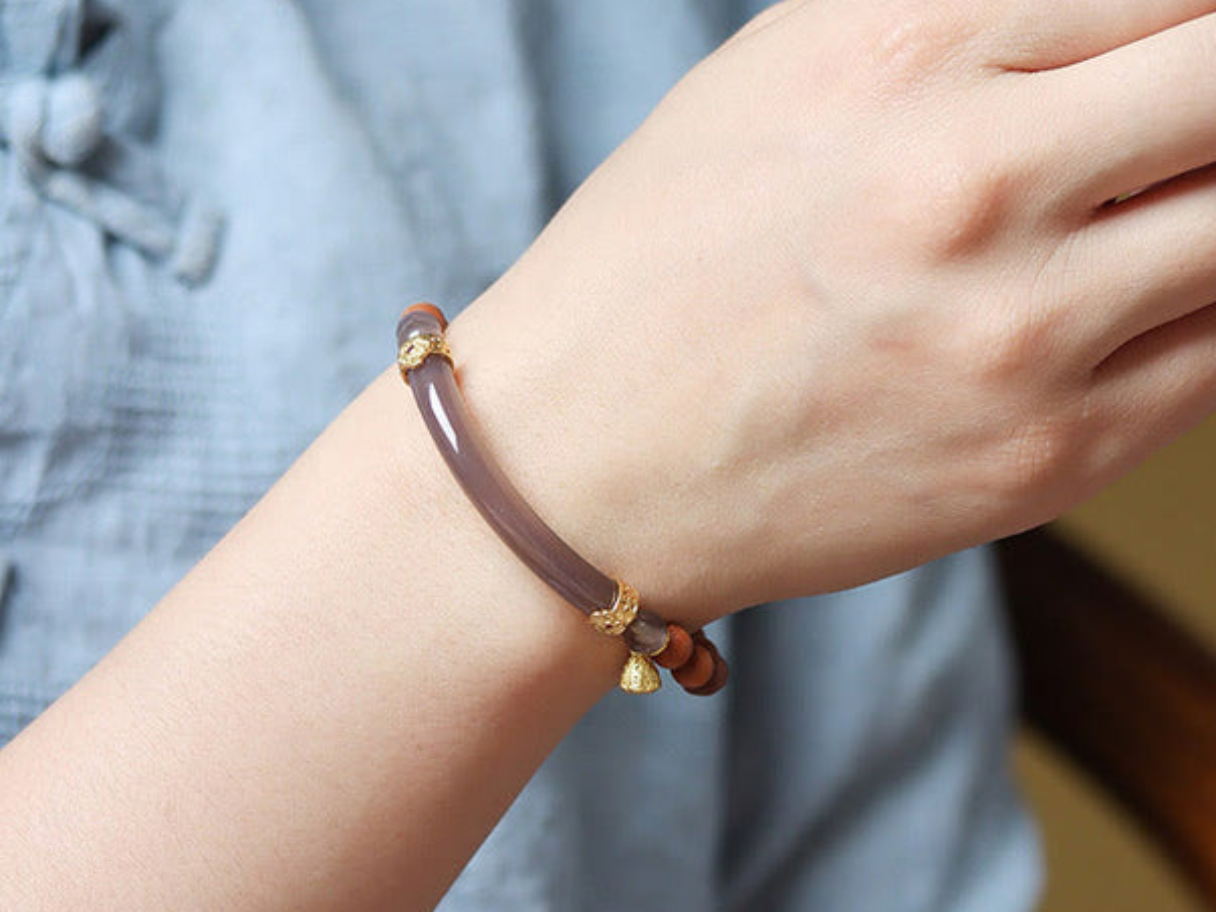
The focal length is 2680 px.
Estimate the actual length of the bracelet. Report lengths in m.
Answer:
~0.060 metres
